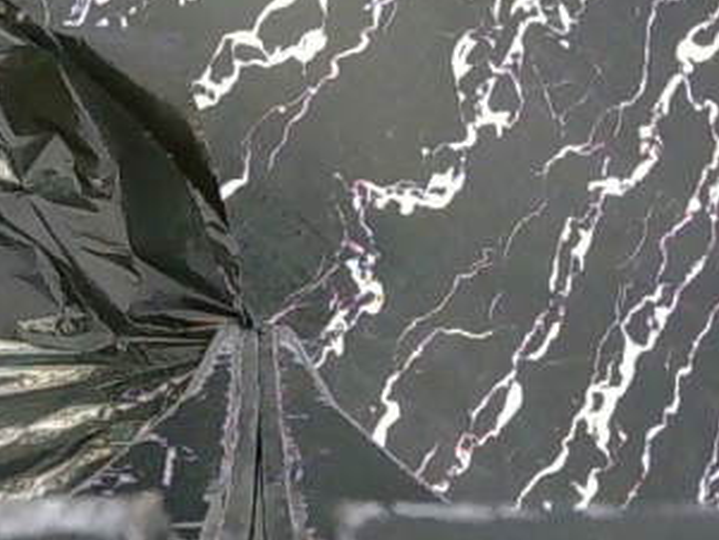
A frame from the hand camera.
So how far away from us is pixel (705, 397) in this picture?
A. 226.0 cm
B. 29.3 cm
C. 57.9 cm
D. 114.3 cm
C. 57.9 cm

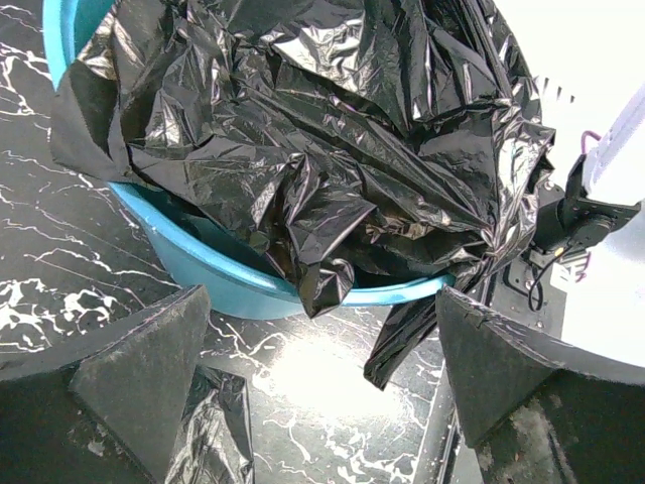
So how far away from us is pixel (612, 171) in this picture?
A. 26.4 cm
B. 88.7 cm
C. 39.6 cm
D. 59.3 cm
C. 39.6 cm

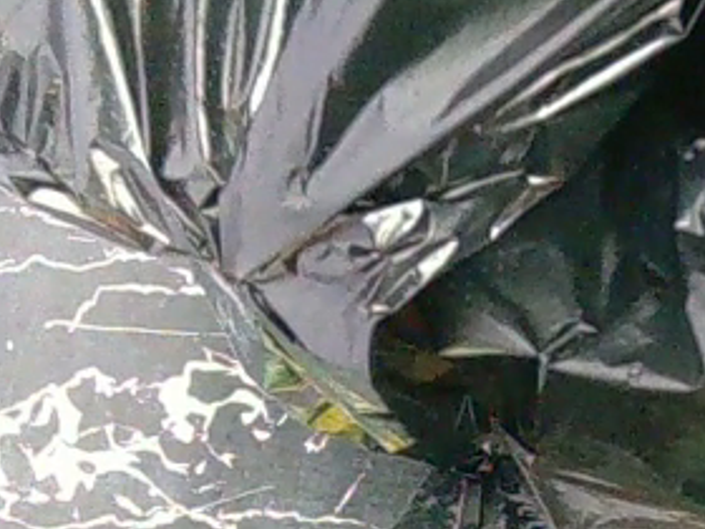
So how far away from us is pixel (582, 376) in this picture?
A. 2.9 cm
B. 1.5 cm
C. 5.6 cm
D. 10.7 cm
D. 10.7 cm

